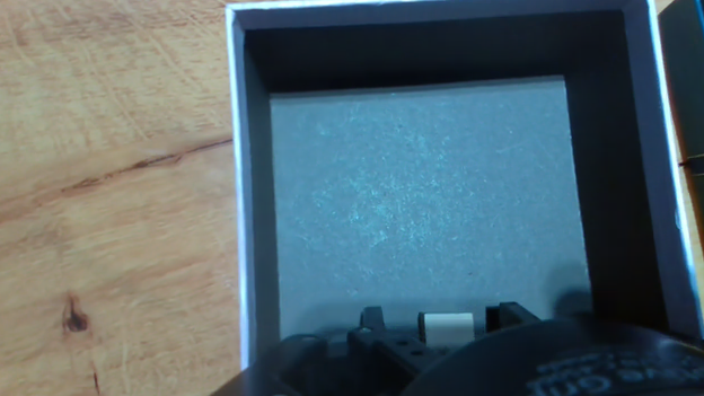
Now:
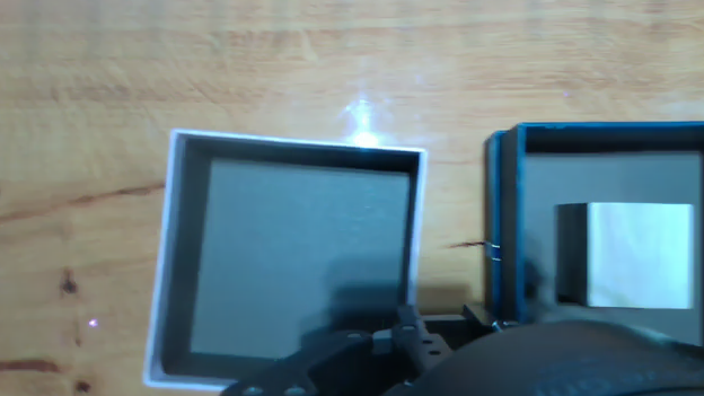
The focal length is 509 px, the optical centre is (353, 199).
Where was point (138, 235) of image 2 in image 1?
[172, 226]
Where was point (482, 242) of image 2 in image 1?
[682, 163]
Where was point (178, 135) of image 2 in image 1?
[237, 16]
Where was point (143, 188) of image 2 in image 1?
[171, 156]
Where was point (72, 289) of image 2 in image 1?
[81, 325]
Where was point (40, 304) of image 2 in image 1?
[33, 354]
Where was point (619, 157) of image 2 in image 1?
out of view
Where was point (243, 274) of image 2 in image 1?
[342, 259]
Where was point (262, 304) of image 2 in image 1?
[378, 299]
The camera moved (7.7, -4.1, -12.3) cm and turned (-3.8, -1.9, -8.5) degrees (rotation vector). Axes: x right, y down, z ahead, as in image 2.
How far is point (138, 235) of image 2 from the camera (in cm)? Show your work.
In image 1: (172, 226)
Lens distortion: small
Corrected for the turn = (172, 226) rotated by (3.8, 1.9, 8.5) degrees = (191, 167)
Disparity in y = 167 - 235 = -68 px
Pixels from centre = 167 - 199 = -32 px
Depth = (focal length * move down - pixels from centre * move ahead) / disparity = (509 * (-4.1) - (-32) * (-12.3)) / (-68) = (-2086.9 - 393.6) / (-68) = -2480.5 / (-68) = 36.5 cm
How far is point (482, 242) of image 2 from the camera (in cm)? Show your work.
In image 1: (682, 163)
Lens distortion: small
Corrected for the turn = (682, 163) rotated by (3.8, 1.9, 8.5) degrees = (712, 180)
Disparity in x = 712 - 482 = 230 px
Pixels from centre = 712 - 353 = 359 px
Depth = (focal length * move right - pixels from centre * move ahead) / disparity = (509 * 7.7 - 359 * (-12.3)) / 230 = (3919.3 - (-4415.7)) / 230 = 8335 / 230 = 36.2 cm
